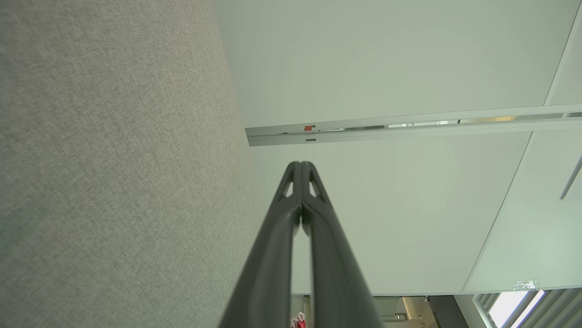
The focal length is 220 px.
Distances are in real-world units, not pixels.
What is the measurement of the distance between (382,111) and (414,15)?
0.878ft

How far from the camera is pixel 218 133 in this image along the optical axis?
0.308m

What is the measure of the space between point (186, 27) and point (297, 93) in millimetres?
471

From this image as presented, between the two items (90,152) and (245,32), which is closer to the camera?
(90,152)

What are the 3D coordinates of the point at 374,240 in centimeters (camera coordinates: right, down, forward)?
(37.8, 37.6, 99.1)

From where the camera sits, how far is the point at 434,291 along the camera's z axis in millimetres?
1139

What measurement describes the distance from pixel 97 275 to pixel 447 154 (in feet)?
3.004

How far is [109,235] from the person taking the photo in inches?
5.92

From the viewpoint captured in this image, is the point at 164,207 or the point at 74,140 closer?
the point at 74,140

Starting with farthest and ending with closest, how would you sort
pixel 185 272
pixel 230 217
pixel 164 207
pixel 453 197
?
pixel 453 197 → pixel 230 217 → pixel 185 272 → pixel 164 207

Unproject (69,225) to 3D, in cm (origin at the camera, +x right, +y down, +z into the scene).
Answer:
(-13.2, 4.1, 12.6)

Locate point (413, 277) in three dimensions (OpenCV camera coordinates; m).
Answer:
(0.621, 0.608, 1.096)

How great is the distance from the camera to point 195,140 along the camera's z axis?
0.828ft

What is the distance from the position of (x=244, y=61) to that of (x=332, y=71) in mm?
261

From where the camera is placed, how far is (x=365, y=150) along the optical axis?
777 mm

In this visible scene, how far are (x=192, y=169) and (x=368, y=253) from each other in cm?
102.1

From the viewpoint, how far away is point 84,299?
13.2 centimetres

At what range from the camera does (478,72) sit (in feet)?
2.045

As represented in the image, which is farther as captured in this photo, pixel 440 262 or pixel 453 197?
pixel 440 262

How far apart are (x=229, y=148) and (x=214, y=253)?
14.9cm

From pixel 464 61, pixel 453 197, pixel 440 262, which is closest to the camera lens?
pixel 464 61

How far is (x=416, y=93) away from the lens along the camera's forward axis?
2.191ft

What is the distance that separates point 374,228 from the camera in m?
0.955
